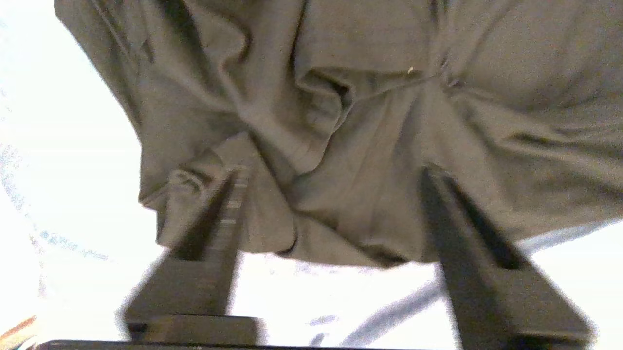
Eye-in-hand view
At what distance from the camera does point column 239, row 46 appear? Close to 14.9cm.
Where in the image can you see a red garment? I can't see the red garment here.
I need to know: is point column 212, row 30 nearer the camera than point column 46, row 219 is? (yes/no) yes
